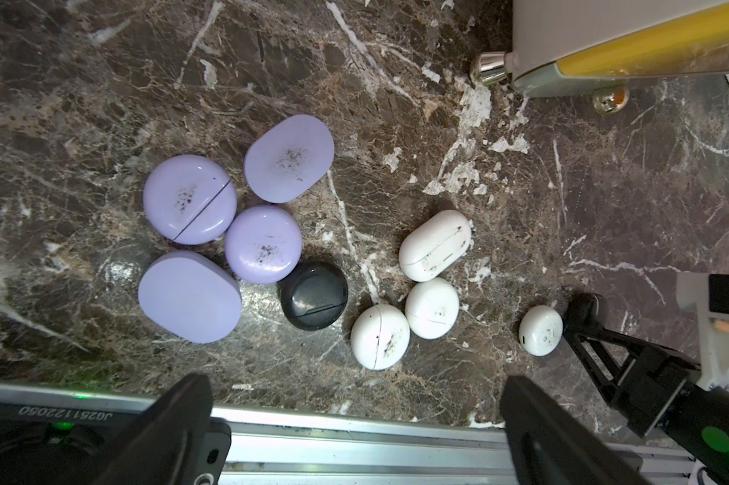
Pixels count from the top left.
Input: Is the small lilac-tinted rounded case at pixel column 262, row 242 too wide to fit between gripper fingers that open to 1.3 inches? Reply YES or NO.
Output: YES
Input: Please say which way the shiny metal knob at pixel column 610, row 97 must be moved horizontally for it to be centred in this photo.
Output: Left
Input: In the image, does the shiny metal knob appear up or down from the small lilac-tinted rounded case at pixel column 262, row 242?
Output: Up
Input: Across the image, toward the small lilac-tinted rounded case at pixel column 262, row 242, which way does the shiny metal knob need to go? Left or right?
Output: Left
